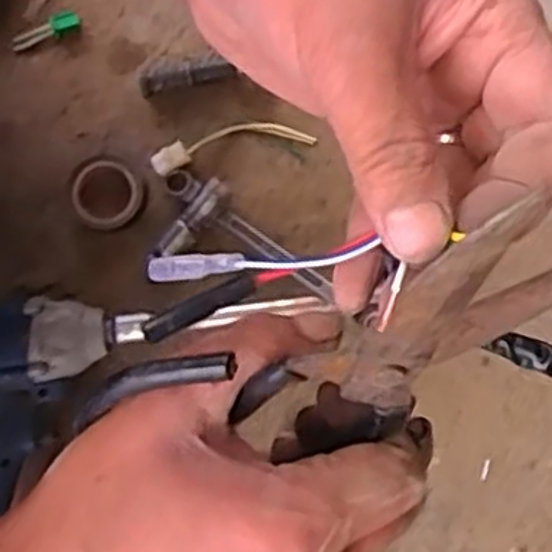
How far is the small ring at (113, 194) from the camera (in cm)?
65.6
